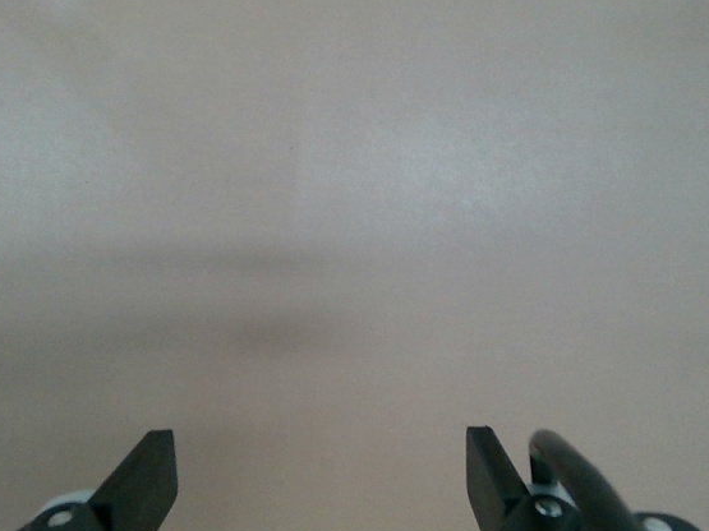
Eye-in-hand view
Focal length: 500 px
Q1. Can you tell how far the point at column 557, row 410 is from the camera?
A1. 61.2 centimetres

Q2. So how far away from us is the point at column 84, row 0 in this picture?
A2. 54.9 centimetres

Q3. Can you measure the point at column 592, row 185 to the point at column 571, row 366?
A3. 22.0 centimetres

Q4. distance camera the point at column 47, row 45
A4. 55.6 centimetres

